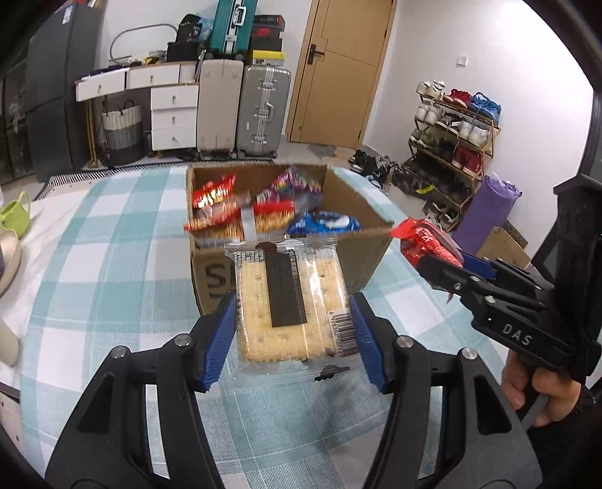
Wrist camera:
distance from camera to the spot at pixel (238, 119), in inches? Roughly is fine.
61 in.

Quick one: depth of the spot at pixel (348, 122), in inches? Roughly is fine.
93 in.

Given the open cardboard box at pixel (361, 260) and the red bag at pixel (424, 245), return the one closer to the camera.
The red bag.

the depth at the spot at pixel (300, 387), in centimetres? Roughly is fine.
19 cm.

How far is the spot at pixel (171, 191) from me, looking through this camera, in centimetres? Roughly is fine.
41 cm.

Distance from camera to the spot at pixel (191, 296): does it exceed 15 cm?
Yes.

